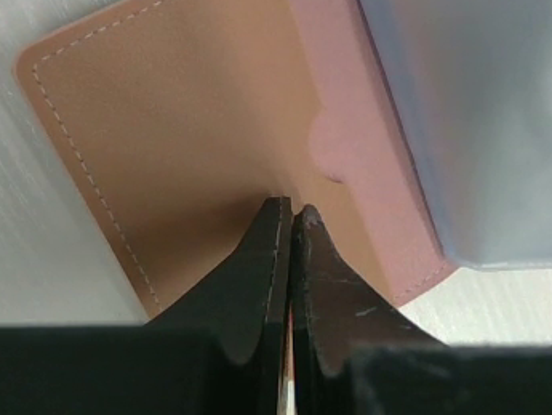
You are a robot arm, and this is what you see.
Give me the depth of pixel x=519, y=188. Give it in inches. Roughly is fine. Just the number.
6
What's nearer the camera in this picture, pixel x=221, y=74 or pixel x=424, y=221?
pixel x=221, y=74
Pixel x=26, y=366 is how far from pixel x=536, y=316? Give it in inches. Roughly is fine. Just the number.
8
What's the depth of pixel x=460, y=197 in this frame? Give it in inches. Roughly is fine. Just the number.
6
